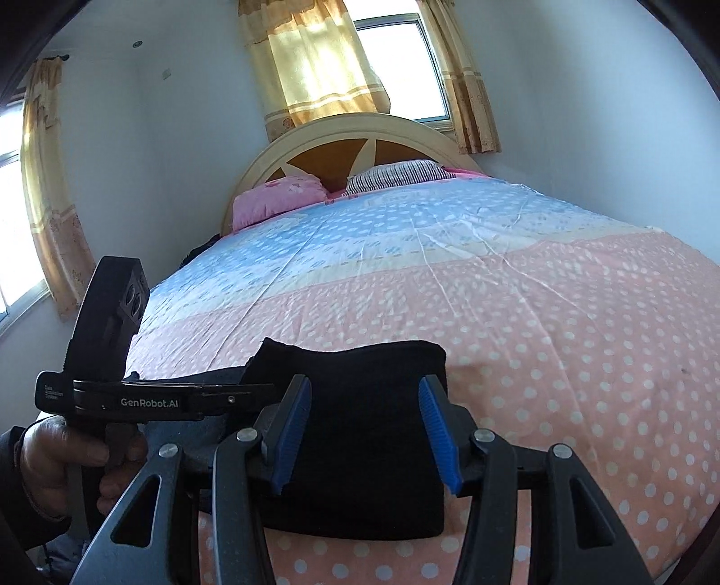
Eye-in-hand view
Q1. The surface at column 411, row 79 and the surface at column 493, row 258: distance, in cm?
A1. 190.8

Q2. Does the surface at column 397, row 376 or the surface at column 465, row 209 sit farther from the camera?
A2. surface at column 465, row 209

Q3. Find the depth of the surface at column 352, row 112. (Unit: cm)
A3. 155.2

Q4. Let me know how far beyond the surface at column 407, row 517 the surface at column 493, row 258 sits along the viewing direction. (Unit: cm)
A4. 26.3

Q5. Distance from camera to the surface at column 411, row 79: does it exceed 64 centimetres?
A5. yes

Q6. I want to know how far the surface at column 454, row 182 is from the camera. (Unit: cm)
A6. 115.3

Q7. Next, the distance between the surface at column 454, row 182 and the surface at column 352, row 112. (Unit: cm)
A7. 99.3

